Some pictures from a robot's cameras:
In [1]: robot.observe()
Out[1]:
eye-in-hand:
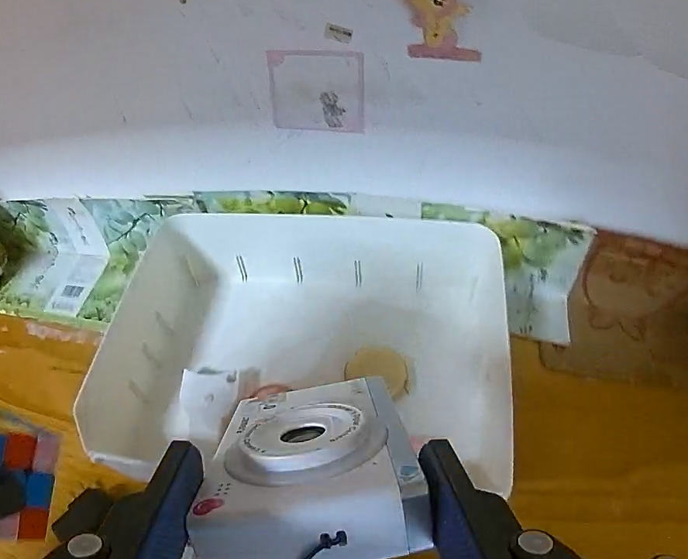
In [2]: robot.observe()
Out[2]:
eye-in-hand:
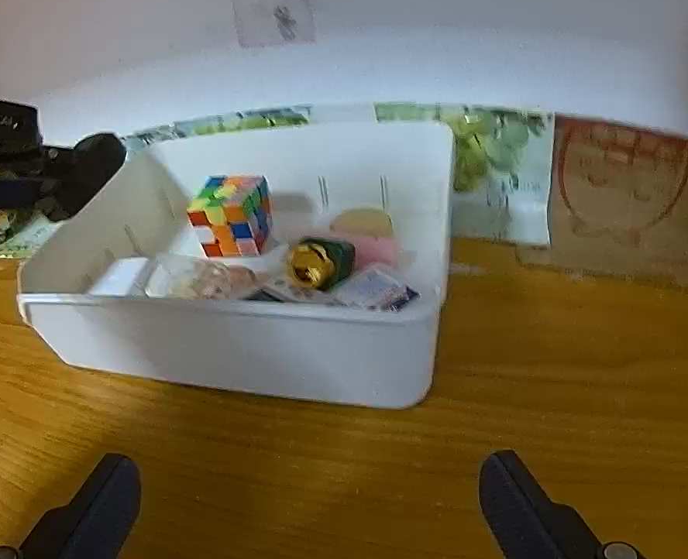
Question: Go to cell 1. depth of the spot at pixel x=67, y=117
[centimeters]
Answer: Around 39.1 centimetres.

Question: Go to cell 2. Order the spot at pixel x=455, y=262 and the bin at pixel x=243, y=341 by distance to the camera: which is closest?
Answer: The bin at pixel x=243, y=341.

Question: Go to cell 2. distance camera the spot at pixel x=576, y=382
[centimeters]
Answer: Maybe 27.6 centimetres.

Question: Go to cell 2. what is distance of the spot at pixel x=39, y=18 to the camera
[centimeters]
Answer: Somewhere near 41.0 centimetres.

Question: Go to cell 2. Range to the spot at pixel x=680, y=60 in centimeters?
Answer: It's 29.0 centimetres away.

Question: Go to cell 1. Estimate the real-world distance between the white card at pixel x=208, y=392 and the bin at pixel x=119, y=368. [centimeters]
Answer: About 8.0 centimetres, straight-line.

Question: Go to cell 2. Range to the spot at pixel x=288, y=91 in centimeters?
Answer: Maybe 41.8 centimetres.

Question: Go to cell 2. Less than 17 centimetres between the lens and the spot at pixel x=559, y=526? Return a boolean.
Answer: true

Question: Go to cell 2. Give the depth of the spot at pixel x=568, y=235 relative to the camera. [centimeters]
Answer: Estimated at 39.0 centimetres.

